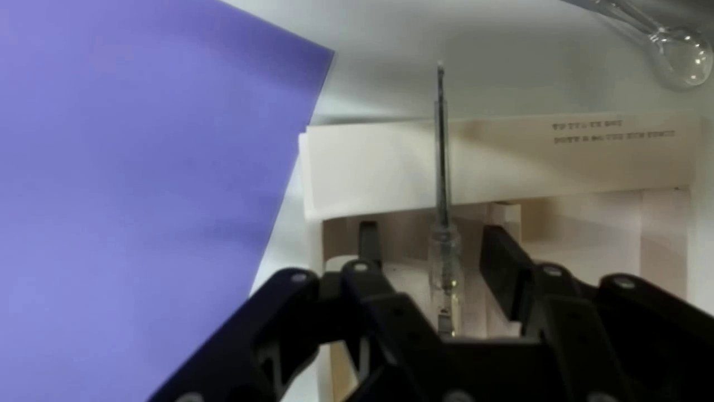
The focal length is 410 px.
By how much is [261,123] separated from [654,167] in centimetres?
17.5

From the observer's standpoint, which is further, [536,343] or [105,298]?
[105,298]

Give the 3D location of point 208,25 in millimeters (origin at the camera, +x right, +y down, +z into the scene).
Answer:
(-63, -74, 172)

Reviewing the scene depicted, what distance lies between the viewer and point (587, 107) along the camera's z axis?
0.692 feet

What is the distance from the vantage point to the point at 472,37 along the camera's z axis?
0.196 metres

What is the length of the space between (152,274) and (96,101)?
0.075 m

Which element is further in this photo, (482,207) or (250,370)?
(482,207)

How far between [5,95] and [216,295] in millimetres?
113

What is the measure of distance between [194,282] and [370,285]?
0.099m

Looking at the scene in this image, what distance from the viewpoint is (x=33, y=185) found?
163 millimetres

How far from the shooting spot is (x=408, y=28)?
7.45 inches

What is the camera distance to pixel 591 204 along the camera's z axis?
210 mm

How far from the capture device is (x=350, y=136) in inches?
6.29

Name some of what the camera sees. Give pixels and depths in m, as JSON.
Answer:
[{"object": "screwdriver", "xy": [443, 223], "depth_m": 0.170}]

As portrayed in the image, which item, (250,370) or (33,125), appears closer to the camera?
(250,370)

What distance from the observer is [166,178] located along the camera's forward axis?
173mm

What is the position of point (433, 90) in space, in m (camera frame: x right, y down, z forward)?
(0.035, -0.053, 0.194)

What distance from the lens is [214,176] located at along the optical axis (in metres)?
0.177
